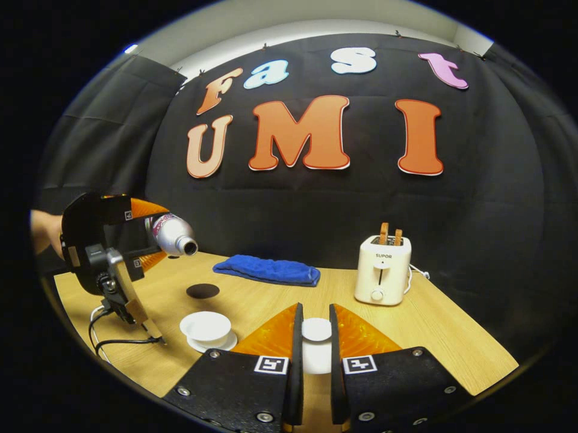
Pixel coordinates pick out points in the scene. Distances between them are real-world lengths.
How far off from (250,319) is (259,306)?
6.1 centimetres

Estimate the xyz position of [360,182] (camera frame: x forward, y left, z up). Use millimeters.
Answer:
(561, -221, 122)

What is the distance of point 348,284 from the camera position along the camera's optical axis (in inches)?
20.80

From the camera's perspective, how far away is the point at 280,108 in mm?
632

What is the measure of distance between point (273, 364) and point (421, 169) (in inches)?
24.32

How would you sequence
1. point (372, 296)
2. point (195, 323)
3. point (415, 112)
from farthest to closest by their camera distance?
1. point (415, 112)
2. point (372, 296)
3. point (195, 323)

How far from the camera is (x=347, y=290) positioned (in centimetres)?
48.7

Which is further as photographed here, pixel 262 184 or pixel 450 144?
pixel 262 184

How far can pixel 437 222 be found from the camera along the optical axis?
47.4 centimetres

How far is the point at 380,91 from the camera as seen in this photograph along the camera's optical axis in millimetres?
472

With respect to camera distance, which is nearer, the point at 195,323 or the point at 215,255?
the point at 195,323

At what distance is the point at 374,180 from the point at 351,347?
556 mm

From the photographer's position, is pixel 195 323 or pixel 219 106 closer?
pixel 195 323

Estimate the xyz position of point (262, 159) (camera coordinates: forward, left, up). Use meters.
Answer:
(0.687, 0.104, 0.242)

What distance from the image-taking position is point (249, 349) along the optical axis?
0.083 metres

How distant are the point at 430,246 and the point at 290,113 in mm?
724

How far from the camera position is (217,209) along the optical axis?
0.796 metres

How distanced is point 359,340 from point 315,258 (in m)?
0.604

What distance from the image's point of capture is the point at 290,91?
2.023 ft

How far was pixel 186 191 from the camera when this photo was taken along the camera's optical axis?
0.869 metres

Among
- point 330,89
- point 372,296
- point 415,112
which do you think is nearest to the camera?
point 372,296

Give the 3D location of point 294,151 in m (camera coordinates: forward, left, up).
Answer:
(0.631, -0.015, 0.253)

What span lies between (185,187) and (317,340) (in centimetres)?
98.4
